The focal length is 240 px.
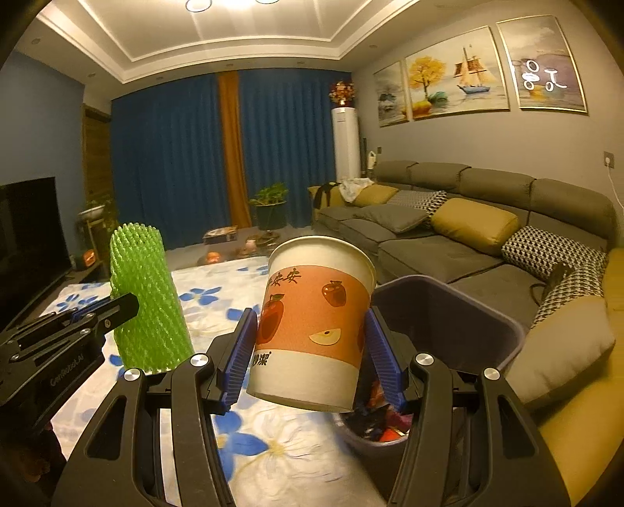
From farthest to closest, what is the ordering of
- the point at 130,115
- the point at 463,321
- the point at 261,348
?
the point at 130,115 → the point at 463,321 → the point at 261,348

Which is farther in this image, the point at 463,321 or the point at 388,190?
the point at 388,190

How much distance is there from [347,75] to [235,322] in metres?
3.92

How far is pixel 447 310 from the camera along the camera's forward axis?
0.31 meters

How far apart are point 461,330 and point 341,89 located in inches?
137.18

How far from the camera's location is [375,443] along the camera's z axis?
134 millimetres

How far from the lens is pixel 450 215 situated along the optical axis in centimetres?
146.0

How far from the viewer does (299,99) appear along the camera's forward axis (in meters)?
2.91

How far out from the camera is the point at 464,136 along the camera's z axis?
1.58 m

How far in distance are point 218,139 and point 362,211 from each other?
2155 millimetres

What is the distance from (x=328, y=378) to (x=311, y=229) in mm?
3214

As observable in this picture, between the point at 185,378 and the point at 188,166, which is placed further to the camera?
the point at 188,166

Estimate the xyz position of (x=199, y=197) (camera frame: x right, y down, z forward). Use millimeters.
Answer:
(-1484, -774, 2955)

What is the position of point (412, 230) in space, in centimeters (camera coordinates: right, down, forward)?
(74.2, -17.9, 164.3)

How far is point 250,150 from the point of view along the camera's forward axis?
2974 millimetres

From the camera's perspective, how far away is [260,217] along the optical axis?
138.7cm

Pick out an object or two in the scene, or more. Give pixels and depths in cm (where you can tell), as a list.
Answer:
- television [26, 234]
- purple trash bin [488, 323]: 23.6 cm

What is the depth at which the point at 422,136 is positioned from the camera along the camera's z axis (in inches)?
81.88
